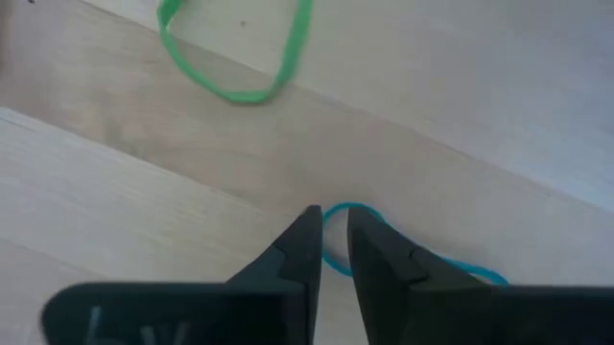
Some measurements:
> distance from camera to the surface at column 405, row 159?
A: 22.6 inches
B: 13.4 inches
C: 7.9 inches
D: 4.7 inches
D
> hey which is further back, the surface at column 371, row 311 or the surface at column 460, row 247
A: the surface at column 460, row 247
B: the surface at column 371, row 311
A
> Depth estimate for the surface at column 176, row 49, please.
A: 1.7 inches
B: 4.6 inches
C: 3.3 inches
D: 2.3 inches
B
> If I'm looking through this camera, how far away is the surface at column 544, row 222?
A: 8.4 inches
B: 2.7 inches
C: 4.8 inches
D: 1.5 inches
C
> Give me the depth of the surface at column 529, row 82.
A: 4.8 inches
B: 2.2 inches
A
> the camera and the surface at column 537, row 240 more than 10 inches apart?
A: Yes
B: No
B
